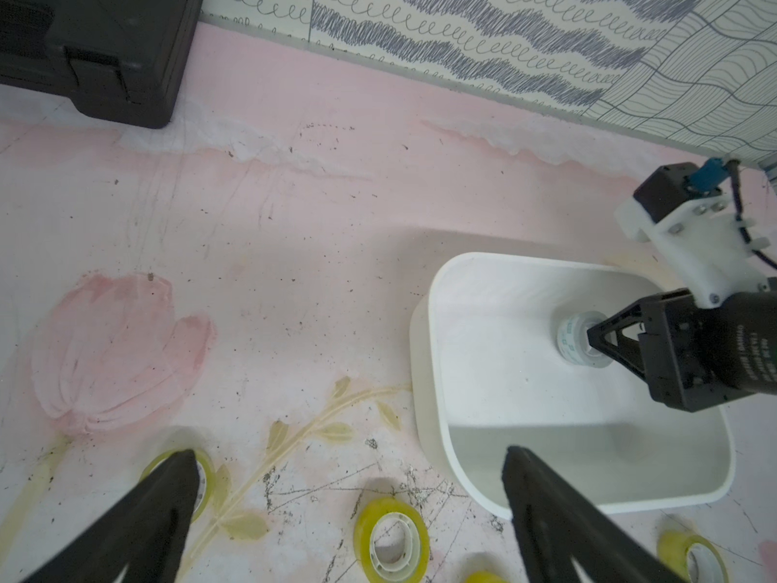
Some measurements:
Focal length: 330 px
For the fingers to line up with the yellow tape roll at pixel (413, 525), the hand should shift 0.042 m right.
